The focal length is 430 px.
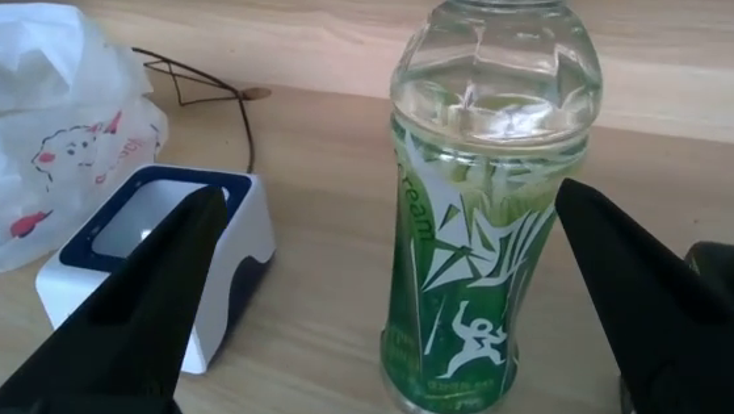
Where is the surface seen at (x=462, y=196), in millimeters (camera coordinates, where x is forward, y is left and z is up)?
(129, -29, 3)

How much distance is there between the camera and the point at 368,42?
1.707 feet

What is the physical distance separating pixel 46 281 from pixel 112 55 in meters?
0.265

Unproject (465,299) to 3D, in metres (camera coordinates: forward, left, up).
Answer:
(0.158, -0.036, -0.034)

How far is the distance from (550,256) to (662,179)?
0.185 meters

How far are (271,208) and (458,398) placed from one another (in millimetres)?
235

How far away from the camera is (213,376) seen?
0.782 ft

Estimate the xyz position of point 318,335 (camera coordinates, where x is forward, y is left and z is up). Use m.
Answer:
(0.263, 0.030, -0.079)

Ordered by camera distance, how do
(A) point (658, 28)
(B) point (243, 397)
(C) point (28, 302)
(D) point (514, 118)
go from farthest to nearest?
1. (A) point (658, 28)
2. (C) point (28, 302)
3. (B) point (243, 397)
4. (D) point (514, 118)

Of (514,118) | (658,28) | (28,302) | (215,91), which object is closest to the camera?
(514,118)

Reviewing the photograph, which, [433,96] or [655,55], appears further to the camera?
[655,55]

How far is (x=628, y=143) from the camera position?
0.463 m

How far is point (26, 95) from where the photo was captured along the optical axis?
1.545 ft

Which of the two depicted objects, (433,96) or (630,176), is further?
(630,176)

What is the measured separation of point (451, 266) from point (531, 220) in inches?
1.23

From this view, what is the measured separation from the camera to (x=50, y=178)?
30.8cm

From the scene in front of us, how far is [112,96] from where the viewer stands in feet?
1.225

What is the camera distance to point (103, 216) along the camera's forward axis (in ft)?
0.837

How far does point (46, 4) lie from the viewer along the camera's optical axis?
407mm

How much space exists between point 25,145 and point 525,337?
1.182 feet

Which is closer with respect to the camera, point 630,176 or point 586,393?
point 586,393

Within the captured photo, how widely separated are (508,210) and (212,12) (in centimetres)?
55.8

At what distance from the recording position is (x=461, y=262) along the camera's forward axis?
147 millimetres
